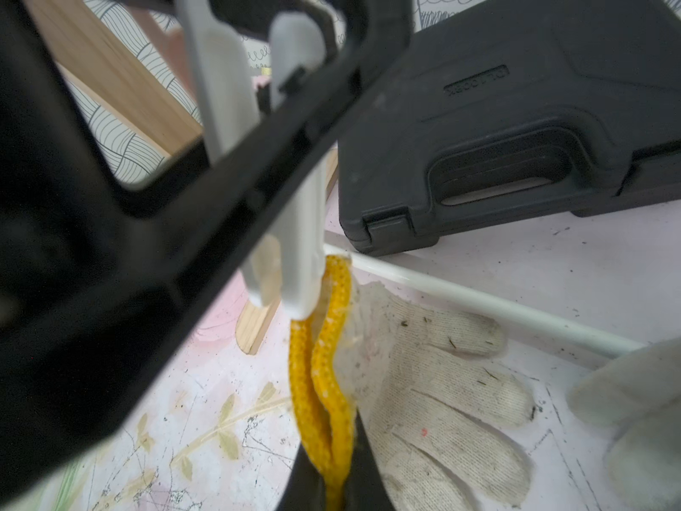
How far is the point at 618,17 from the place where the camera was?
0.20 meters

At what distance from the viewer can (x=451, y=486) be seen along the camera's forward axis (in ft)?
0.58

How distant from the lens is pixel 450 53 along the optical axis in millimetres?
240

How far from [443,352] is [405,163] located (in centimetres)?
13.0

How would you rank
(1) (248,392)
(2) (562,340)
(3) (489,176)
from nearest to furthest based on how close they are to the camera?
(2) (562,340) → (3) (489,176) → (1) (248,392)

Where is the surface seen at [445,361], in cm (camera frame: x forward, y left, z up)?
(19.9, -7.1, -6.7)

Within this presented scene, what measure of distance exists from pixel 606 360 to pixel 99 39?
318mm

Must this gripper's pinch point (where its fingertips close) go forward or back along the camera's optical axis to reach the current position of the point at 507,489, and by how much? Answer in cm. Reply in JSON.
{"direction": "forward", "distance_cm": 7.8}

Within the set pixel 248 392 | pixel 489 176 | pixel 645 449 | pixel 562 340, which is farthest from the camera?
pixel 248 392

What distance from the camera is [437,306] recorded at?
0.23m

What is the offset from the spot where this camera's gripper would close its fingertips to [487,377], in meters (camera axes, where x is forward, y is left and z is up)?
(0.099, -0.101, -0.026)

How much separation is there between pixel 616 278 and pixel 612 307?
0.063 feet

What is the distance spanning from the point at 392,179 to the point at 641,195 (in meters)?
0.15

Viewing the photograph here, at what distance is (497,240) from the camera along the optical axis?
0.23 meters

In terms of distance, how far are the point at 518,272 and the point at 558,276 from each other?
0.02 metres

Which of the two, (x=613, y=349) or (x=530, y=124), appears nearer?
(x=613, y=349)

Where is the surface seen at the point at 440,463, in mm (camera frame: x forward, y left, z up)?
(185, -62, -122)

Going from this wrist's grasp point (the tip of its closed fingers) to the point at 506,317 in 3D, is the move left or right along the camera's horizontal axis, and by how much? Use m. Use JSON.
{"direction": "right", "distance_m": 0.112}

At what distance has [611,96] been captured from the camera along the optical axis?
177 mm

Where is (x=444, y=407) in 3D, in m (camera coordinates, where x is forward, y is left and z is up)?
(0.190, -0.067, -0.091)

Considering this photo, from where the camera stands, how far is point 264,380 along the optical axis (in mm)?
266

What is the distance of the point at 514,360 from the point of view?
20.0cm

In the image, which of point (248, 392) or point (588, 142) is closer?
point (588, 142)

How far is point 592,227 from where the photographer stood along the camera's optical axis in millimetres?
212

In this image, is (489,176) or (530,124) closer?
(530,124)

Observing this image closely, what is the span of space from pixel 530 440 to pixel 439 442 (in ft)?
0.18

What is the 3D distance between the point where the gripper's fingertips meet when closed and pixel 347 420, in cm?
2.8
